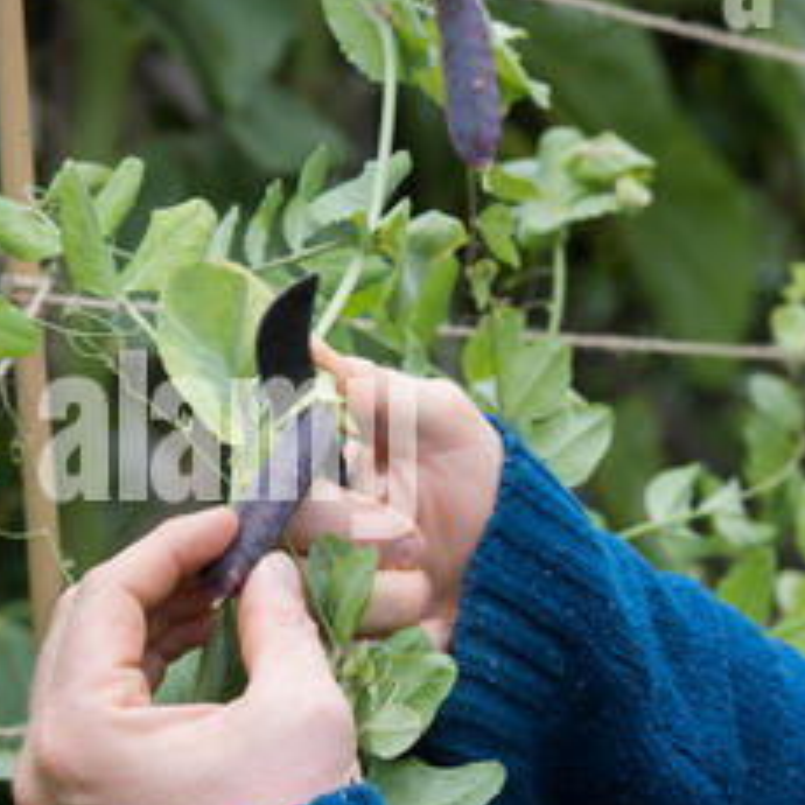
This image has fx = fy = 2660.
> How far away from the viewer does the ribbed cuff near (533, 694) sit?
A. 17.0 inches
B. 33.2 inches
B
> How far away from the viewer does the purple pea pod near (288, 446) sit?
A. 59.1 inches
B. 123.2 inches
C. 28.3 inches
C
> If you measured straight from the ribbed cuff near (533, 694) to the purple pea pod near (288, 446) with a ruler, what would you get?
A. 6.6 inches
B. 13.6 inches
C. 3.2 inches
A
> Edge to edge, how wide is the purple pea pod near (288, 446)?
0.7 inches
